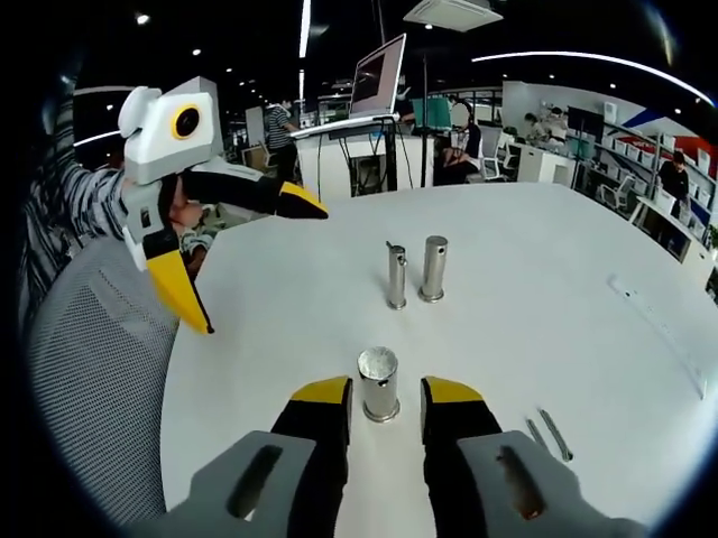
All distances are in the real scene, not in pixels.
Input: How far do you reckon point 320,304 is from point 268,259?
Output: The vector from point 320,304 to point 268,259 has a length of 13.1 cm.
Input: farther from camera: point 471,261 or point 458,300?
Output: Comparing point 471,261 with point 458,300, the object at greater depth is point 471,261.
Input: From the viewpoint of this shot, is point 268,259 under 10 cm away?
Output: no
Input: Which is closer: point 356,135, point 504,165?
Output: Of point 356,135 and point 504,165, nearest the camera position is point 356,135.
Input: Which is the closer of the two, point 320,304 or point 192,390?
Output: Of point 192,390 and point 320,304, the one nearer the lens is point 192,390.
